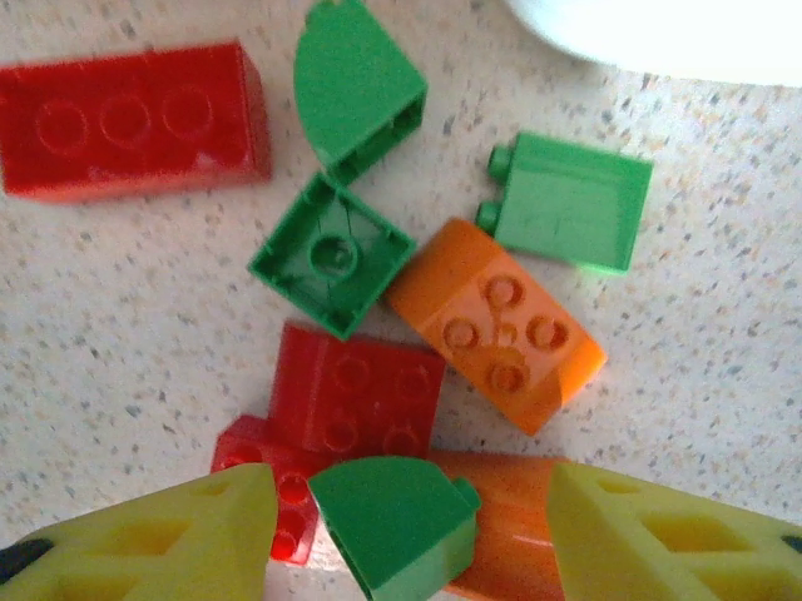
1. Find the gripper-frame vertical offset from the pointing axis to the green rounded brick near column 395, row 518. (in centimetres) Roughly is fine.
down: 2 cm
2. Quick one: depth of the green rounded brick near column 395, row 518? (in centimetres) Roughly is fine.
about 11 cm
